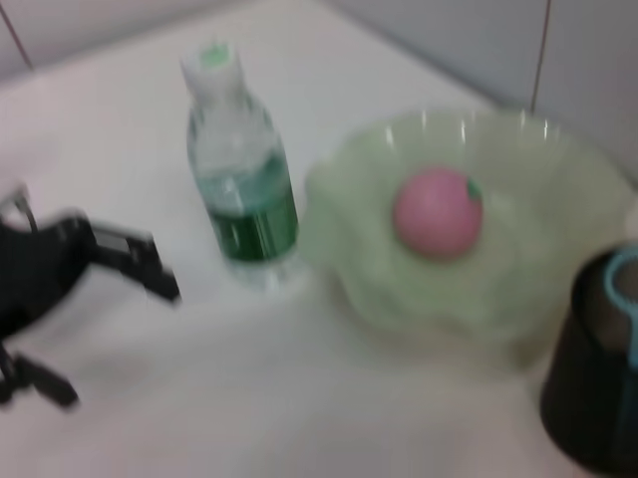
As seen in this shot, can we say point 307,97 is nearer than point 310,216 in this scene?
No

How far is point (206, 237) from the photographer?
1.556 feet

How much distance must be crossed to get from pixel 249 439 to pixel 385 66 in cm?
41.8

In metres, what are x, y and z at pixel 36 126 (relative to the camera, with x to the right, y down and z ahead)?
(-0.291, -0.114, 0.614)

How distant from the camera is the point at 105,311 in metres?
0.431

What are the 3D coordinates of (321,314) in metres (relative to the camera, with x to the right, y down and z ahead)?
(-0.003, 0.050, 0.409)

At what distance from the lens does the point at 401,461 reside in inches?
13.14

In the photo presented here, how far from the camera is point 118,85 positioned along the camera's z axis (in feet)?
2.159

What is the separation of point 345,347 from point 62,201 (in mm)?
293

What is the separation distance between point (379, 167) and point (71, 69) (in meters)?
0.426

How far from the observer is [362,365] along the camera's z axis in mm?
378

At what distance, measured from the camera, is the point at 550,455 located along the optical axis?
328 millimetres

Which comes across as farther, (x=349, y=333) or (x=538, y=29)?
(x=538, y=29)

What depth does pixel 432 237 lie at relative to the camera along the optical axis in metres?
0.405

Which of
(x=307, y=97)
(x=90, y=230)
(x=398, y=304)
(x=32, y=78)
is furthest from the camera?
(x=32, y=78)

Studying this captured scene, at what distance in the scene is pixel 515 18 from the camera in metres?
0.497

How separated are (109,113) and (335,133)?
24.1 cm

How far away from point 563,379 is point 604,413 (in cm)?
2.6

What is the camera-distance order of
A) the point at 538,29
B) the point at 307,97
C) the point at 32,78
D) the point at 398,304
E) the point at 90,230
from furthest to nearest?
the point at 32,78 → the point at 307,97 → the point at 538,29 → the point at 398,304 → the point at 90,230

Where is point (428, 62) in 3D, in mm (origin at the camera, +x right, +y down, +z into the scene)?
(107, -185, 630)

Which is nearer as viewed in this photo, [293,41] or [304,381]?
[304,381]

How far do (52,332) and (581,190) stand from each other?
377 mm

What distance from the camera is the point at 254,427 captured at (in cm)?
35.7
